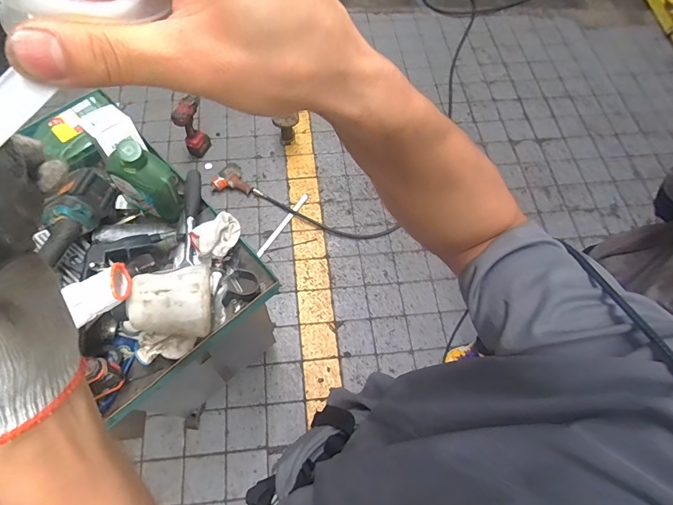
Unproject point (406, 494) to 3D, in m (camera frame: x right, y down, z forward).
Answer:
(0.051, 0.179, 0.279)

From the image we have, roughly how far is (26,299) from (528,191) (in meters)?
2.201

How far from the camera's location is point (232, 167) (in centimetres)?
182.8

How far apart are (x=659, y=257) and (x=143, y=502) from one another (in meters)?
0.882

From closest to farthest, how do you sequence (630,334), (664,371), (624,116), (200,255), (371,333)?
(664,371) → (630,334) → (200,255) → (371,333) → (624,116)

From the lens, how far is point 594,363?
0.246 meters

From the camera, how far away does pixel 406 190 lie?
28.8cm

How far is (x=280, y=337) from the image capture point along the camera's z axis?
5.200 ft

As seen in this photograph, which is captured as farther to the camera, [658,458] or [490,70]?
[490,70]

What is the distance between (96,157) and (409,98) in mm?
834

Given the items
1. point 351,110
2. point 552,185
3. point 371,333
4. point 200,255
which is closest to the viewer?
point 351,110

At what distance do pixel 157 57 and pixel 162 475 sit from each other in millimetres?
1608

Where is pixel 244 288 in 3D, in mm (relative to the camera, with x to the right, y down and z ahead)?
(-183, 72, 744)

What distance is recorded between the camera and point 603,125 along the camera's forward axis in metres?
2.261

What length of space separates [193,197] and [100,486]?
60.7 centimetres

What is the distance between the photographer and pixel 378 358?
1594mm

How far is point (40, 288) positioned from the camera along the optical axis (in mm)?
209

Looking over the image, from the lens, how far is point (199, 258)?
0.749m

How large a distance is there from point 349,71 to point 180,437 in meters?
1.575

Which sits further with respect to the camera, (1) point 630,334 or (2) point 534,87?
(2) point 534,87

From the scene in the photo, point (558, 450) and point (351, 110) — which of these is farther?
point (558, 450)

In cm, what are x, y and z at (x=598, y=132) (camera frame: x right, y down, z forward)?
(147.2, -67.4, 223.1)

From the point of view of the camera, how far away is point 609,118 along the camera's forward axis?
90.48 inches
